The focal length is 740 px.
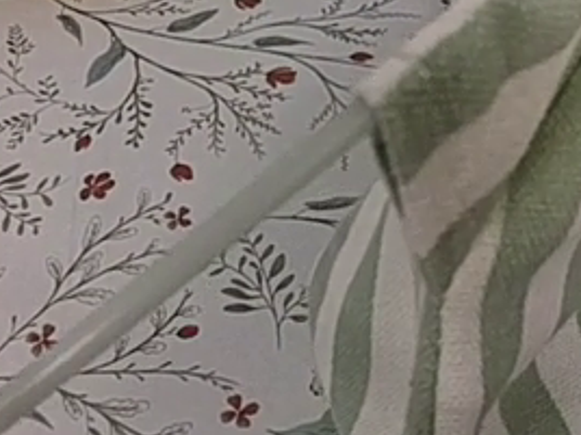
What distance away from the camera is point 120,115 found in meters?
0.35

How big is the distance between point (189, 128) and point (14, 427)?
15.8 cm

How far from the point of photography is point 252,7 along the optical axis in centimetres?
40.2

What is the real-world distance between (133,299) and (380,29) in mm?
198

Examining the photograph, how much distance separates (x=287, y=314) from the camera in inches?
10.67

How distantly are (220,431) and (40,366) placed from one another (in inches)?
2.78

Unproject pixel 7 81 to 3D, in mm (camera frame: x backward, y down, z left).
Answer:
(-383, -70, 157)

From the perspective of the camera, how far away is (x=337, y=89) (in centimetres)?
34.8

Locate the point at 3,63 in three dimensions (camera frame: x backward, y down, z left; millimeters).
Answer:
(-396, -82, 166)

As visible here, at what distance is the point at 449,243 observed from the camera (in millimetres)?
86

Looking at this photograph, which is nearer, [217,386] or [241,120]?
[217,386]

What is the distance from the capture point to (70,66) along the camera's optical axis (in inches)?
15.17

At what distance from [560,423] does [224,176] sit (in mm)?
231

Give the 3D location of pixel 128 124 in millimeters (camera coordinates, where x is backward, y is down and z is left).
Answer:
(-349, -43, 78)

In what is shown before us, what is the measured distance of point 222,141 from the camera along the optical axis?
13.17 inches

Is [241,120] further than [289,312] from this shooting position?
Yes

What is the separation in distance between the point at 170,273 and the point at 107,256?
0.04 m

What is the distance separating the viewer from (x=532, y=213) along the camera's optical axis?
0.09m

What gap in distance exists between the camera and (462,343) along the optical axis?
0.09 meters

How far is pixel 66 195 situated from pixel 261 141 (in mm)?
92
